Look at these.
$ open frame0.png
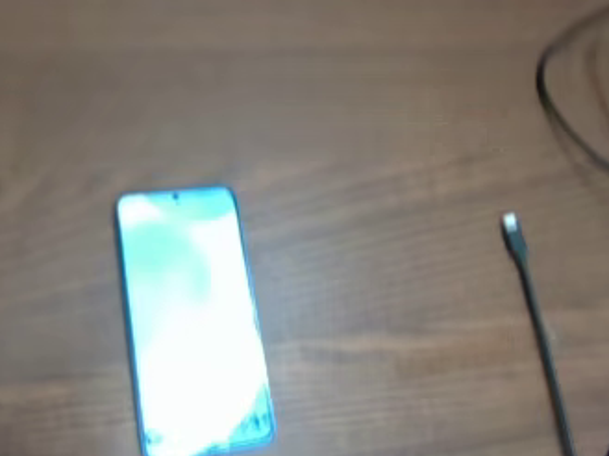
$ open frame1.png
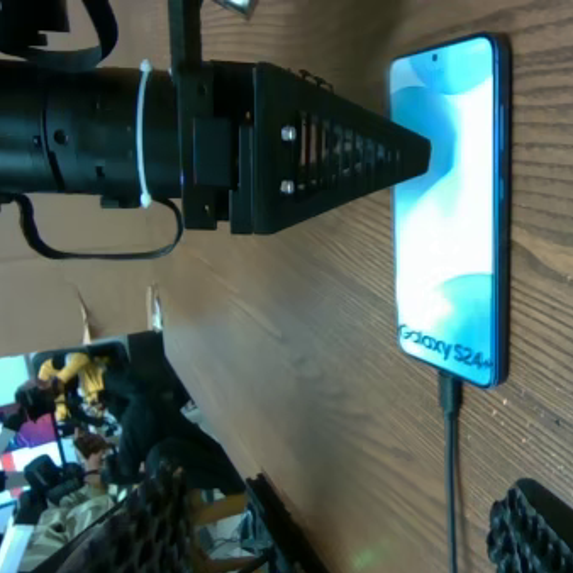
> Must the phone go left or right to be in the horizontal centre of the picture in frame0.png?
Right.
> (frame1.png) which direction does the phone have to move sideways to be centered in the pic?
Left.
